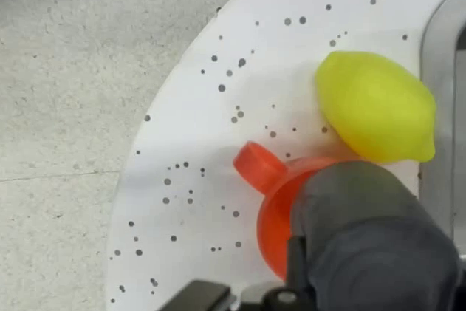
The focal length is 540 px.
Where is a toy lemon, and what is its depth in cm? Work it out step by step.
Position in the image: (377, 100)
Edge pixels: (319, 105), (435, 109)
Apparent size = √((435 − 319)² + (109 − 105)²) = 116 px
Actual size ≈ 4.7 cm
Distance = focal length × actual size / apparent size = 540 × 4.7 / 116 = 21.9 cm
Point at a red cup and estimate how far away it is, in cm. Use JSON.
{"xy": [278, 178], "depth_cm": 22.4}
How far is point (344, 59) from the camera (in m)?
0.219
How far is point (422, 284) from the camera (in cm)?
14.0
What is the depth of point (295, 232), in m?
0.190
